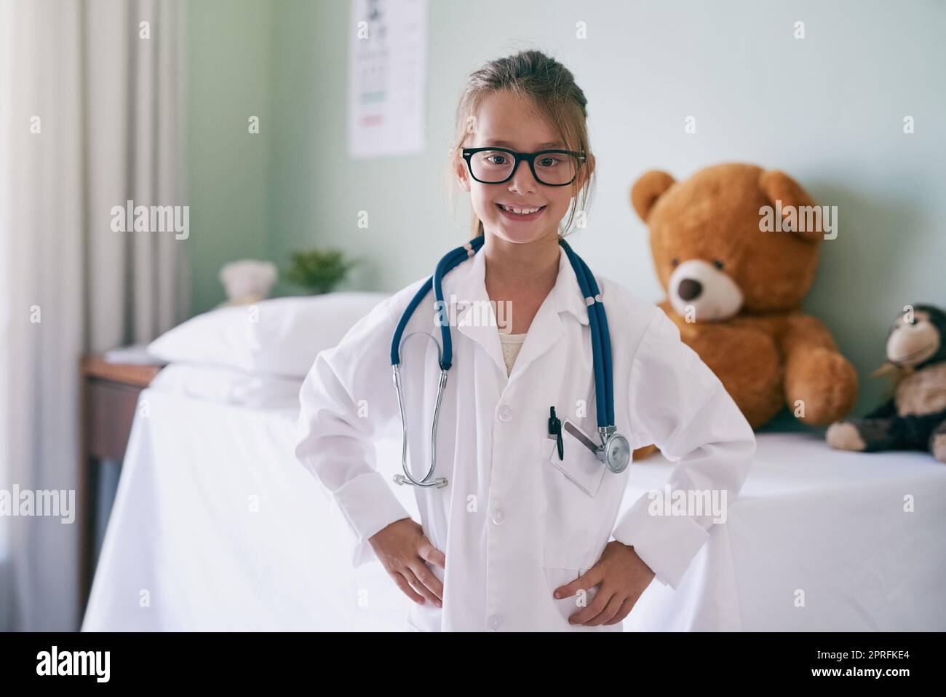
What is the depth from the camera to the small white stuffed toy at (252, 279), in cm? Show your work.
Edges: (219, 278), (277, 278)
Real size across the view ≈ 16.9 cm
Size in the image = 277 - 219 = 58 px
Focal length ≈ 860 px
Depth = focal length · real size / size in the image = 860 · 16.9 / 58 = 250.6 cm
